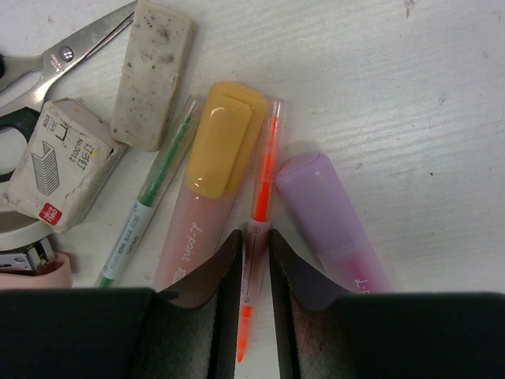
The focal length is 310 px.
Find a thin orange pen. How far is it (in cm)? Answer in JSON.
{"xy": [258, 227], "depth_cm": 14.3}
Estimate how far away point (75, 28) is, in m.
0.123
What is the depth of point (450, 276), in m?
0.153
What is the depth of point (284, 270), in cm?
9.4
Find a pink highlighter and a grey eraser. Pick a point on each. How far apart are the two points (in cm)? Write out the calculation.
Pink highlighter: pixel (308, 181), depth ≈ 12.3 cm
Grey eraser: pixel (162, 35), depth ≈ 11.2 cm
Gap across the image ≈ 7.6 cm
Depth gap = 12.3 − 11.2 = 1.1 cm
Distance = √(gap across the image² + depth gap²) = √(7.6² + 1.1²) = 7.7 cm
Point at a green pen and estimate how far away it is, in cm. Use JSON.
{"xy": [172, 151], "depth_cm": 13.5}
